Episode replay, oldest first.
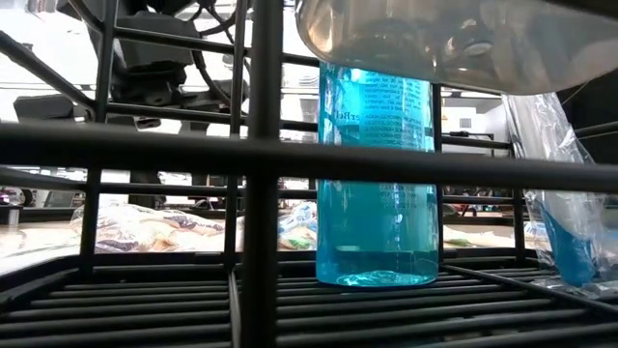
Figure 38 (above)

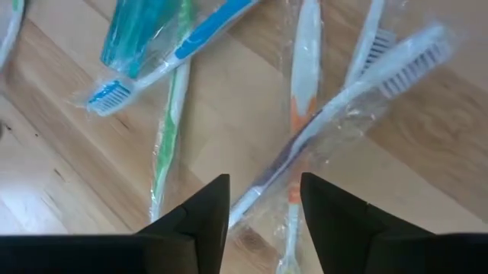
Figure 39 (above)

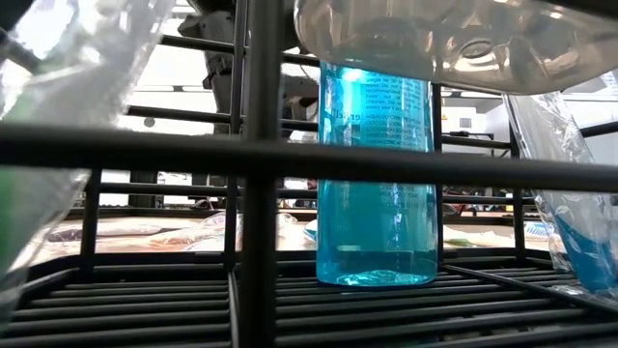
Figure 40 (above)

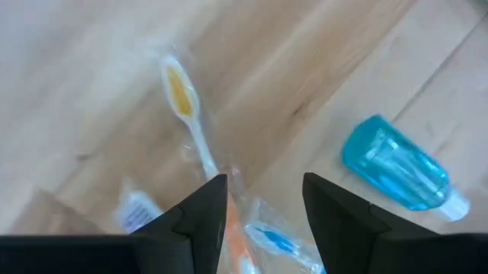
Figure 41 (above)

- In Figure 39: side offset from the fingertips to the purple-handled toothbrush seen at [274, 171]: right by 0.2 inches
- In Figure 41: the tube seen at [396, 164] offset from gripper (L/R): right by 3.1 inches
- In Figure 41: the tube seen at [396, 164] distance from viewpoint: 5.6 inches
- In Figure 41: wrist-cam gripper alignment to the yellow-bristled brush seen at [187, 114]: left by 1.6 inches, up by 0.9 inches
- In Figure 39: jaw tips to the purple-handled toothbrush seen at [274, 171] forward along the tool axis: 0.7 inches
